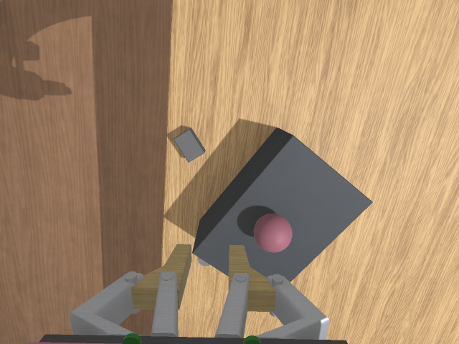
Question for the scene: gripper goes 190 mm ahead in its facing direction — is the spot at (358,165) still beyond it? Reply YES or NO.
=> YES.
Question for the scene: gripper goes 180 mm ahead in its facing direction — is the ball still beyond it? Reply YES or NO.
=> NO.
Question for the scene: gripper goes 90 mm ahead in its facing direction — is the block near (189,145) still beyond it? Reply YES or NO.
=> YES.
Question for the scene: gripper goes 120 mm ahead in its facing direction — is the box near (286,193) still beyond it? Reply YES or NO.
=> YES.
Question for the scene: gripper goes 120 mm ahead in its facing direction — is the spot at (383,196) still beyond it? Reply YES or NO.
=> YES.
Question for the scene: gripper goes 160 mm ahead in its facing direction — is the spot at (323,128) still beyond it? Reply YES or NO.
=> YES.
